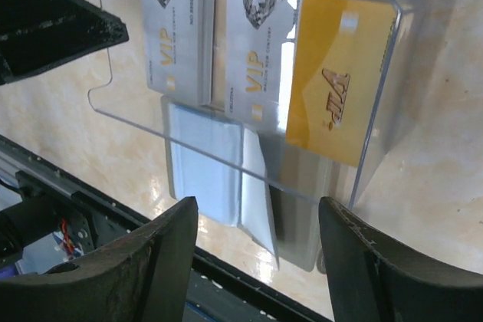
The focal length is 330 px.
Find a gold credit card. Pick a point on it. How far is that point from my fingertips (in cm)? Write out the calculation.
Where the fingertips would meet: at (258, 202), depth ≈ 14.9 cm
Gold credit card: at (346, 25), depth ≈ 16.2 cm
Ahead = object depth - fingertip depth = 16.2 - 14.9 = 1.3 cm
Right of the fingertips ≈ 4.3 cm
Down from the fingertips ≈ -8.4 cm
Straight-line distance = √(ahead² + right² + down²) = √(1.3² + 4.3² + (-8.4)²) = 9.5 cm
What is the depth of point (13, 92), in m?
0.447
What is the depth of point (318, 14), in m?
0.167
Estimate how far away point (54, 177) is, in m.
0.482
